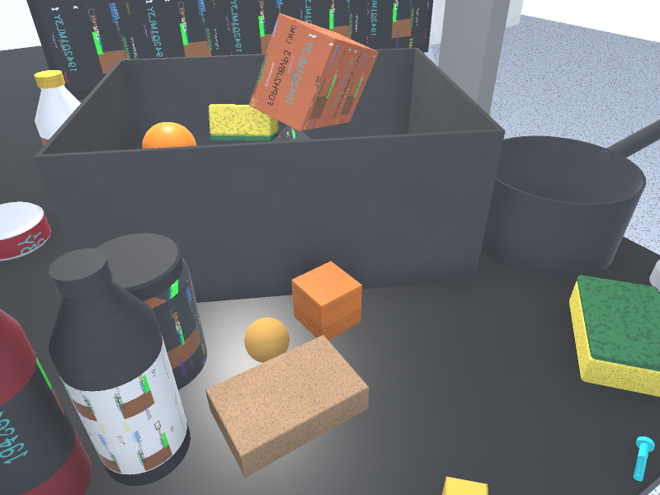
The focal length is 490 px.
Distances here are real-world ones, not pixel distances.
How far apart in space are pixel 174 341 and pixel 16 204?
37.1 centimetres

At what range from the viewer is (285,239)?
0.48 m

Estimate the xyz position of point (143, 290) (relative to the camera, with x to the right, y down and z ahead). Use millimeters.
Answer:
(-133, 31, 350)

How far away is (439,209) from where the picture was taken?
1.564 feet

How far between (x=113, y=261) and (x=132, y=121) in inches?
14.25

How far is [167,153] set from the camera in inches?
16.26

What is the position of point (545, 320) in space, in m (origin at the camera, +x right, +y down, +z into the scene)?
(0.211, 0.072, 0.483)

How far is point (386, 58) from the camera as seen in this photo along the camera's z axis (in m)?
0.68

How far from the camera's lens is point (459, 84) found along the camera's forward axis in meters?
2.33

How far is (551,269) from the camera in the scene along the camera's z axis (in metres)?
0.53

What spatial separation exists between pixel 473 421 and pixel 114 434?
264 millimetres

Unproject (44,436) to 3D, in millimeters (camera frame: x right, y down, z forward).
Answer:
(-175, 116, 301)

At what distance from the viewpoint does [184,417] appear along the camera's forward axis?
366mm

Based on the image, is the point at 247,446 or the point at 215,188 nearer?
the point at 247,446

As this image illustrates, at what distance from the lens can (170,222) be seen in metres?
0.45

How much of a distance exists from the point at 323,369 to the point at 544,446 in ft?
0.58

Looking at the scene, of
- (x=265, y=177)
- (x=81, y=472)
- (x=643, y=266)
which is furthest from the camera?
(x=643, y=266)

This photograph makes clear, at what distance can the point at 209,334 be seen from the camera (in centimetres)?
47.2

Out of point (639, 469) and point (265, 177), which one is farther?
point (265, 177)

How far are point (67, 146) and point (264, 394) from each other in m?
0.29

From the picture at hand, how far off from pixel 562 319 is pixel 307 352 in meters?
0.26

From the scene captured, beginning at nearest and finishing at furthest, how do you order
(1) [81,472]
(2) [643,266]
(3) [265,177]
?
(1) [81,472] → (3) [265,177] → (2) [643,266]

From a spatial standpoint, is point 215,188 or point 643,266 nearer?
point 215,188
